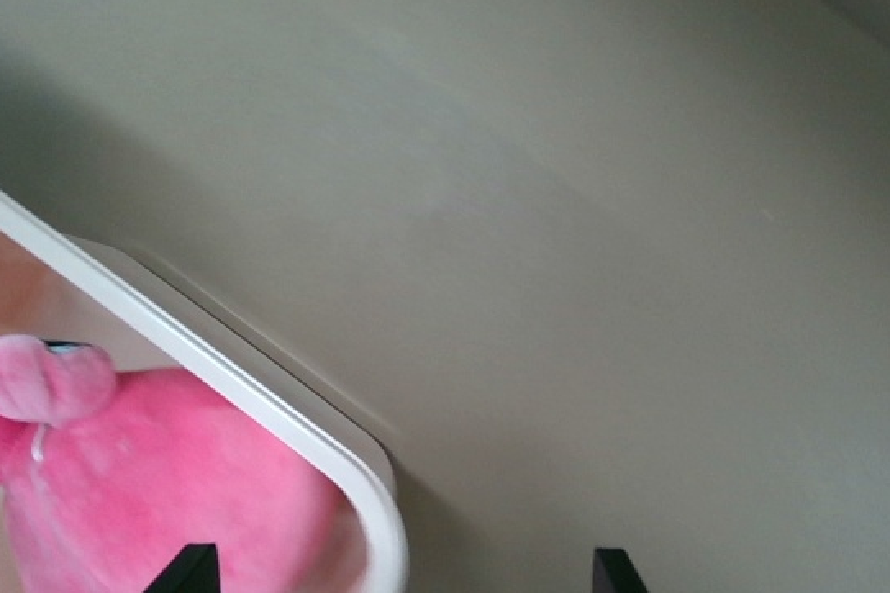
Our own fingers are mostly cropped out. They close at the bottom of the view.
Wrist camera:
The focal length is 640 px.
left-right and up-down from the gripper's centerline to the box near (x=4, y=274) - 27.6 cm left / 6.9 cm up.
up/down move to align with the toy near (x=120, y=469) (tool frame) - 2.3 cm down.
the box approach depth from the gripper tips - 25.1 cm.
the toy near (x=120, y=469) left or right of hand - Left.
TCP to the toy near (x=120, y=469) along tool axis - 14.3 cm.
